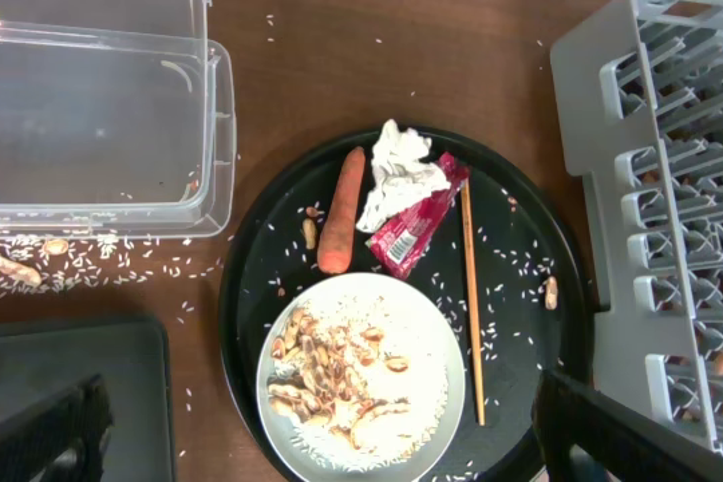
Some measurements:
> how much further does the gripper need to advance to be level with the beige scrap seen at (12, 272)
233 millimetres
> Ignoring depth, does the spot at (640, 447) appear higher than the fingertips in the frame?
No
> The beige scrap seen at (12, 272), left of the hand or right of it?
Left
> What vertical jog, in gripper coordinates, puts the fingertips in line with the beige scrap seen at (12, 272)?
Down by 105 millimetres
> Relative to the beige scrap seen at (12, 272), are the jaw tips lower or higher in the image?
Lower
